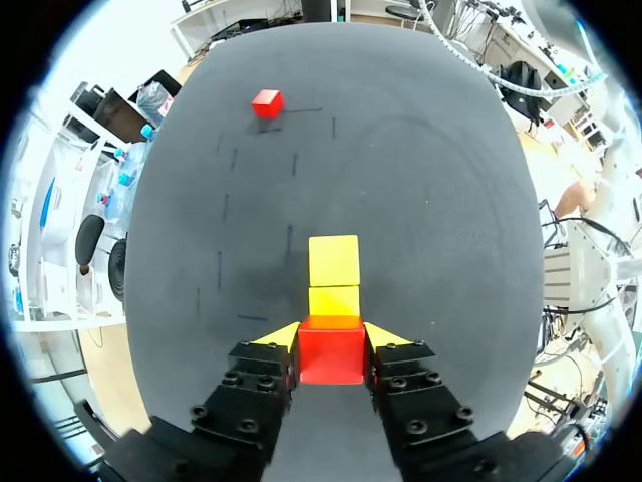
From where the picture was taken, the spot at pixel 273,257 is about 22.0 centimeters away.
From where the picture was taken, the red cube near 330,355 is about 9.7 centimeters away.
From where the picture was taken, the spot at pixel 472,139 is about 23.6 centimeters away.
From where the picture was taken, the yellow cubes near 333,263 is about 12.8 centimeters away.
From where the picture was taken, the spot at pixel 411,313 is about 20.6 centimeters away.
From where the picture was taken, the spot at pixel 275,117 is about 24.8 centimeters away.
